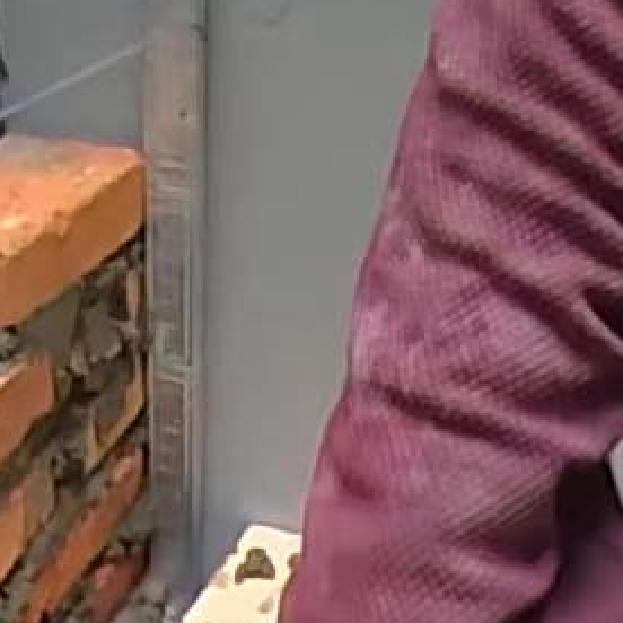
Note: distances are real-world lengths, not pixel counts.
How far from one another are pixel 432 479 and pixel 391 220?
62 mm

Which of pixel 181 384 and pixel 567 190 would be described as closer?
pixel 567 190

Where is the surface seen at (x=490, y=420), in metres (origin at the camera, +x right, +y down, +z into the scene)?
(0.035, 0.021, 0.253)

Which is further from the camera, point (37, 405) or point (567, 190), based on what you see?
point (37, 405)

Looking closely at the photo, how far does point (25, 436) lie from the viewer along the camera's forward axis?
2.326 ft

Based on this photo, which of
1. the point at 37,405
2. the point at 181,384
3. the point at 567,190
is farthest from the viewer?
the point at 181,384

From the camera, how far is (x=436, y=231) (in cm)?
27.0

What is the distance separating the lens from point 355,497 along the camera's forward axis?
10.34 inches

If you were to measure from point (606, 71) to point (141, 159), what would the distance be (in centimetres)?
56.0

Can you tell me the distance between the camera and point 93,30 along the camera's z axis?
80.3cm

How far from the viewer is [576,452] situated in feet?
0.85

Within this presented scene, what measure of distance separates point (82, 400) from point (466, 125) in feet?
1.80

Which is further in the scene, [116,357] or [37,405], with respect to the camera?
[116,357]

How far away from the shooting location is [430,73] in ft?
0.94

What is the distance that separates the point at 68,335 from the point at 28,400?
47 millimetres

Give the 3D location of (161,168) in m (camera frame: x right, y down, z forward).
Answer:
(-0.090, -0.086, 0.798)

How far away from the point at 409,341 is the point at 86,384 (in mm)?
548

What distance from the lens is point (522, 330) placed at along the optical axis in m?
0.26

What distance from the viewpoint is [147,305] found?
838mm

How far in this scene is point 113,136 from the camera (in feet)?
2.66

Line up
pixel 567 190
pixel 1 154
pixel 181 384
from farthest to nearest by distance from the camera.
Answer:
1. pixel 181 384
2. pixel 1 154
3. pixel 567 190

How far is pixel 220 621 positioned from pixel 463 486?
0.59 meters

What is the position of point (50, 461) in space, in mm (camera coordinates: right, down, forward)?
(-149, 86, 753)
